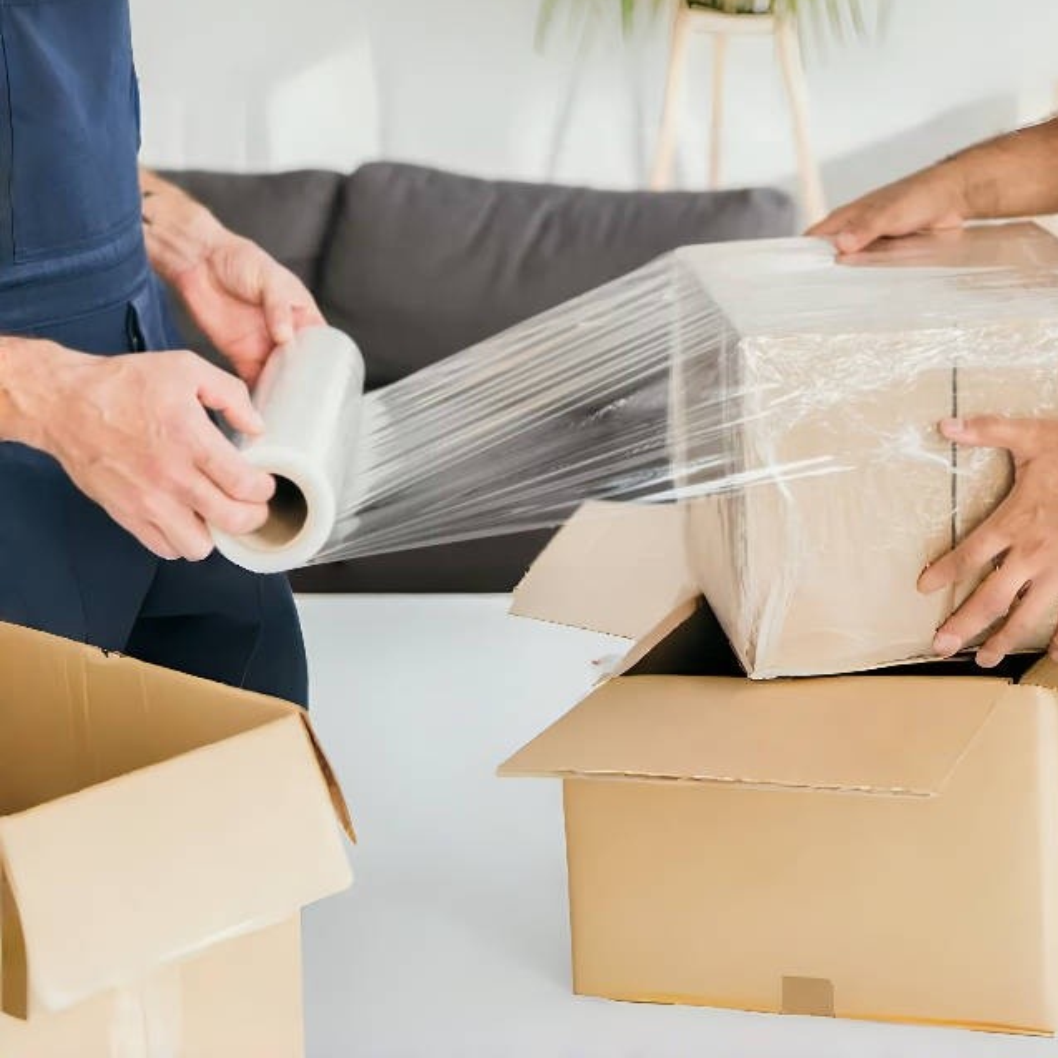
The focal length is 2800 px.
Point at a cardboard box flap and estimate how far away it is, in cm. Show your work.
Position in the image: (768, 734)
Edges: (499, 769), (982, 724)
Apparent size = √((982 − 499)² + (769 − 724)²) = 485 px
Real size ≈ 28.5 cm
Depth = focal length × real size ÷ apparent size = 2800 × 28.5 ÷ 485 = 164.5 cm
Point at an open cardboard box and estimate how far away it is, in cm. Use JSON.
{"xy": [866, 798], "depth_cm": 163.6}
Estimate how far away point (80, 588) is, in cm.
199.5
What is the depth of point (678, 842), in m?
1.67
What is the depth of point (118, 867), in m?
1.38
